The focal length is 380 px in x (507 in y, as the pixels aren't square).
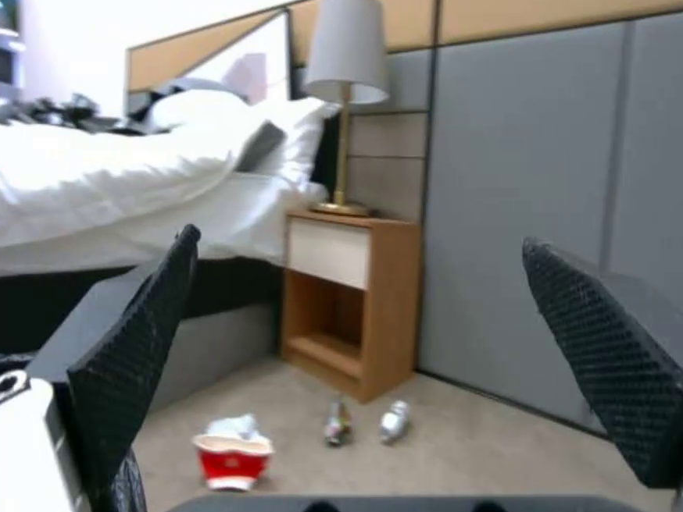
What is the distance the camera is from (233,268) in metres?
1.218

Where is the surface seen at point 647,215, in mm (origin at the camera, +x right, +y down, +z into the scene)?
(834, -82, 1051)

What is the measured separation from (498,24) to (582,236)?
569 mm

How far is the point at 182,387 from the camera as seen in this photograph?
109.4cm

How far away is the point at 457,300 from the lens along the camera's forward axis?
1348 mm

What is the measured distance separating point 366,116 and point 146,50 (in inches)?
66.71

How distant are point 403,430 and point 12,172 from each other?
3.248 ft

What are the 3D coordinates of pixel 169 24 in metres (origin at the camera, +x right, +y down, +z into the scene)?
(-1.026, -1.035, 2.244)

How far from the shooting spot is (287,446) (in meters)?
0.947

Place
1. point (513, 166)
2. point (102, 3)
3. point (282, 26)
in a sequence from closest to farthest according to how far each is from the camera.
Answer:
point (513, 166) < point (282, 26) < point (102, 3)

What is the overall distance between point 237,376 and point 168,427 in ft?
1.047

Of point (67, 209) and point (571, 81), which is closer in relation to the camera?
point (67, 209)

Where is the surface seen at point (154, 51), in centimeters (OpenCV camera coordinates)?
(-115.5, -94.9, 232.3)

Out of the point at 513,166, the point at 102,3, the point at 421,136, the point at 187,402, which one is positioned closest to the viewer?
the point at 187,402

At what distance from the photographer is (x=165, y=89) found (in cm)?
125.4

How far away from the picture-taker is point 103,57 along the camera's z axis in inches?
105.24

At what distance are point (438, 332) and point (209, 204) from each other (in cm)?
85.2

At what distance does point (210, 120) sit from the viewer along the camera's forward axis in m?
1.161

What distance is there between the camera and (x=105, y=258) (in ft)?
2.847

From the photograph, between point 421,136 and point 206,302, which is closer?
point 206,302

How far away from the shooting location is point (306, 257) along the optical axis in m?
1.301

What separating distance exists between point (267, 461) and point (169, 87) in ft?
3.126

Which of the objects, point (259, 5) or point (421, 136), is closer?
point (421, 136)
